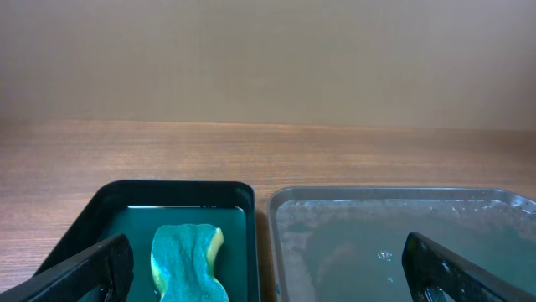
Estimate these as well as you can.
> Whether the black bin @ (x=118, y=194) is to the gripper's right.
no
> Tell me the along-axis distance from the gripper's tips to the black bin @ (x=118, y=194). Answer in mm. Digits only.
209
